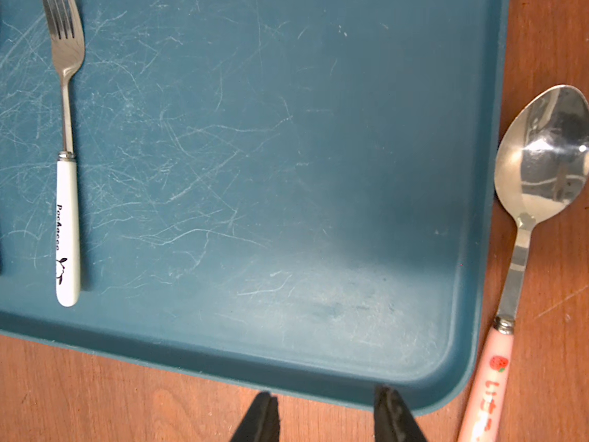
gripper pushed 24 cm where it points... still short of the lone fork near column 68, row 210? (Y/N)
N.
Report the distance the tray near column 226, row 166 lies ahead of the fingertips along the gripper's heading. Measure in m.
0.111 m.
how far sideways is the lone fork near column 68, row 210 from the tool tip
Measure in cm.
15.2 cm left.
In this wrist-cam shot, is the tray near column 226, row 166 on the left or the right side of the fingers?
Left.
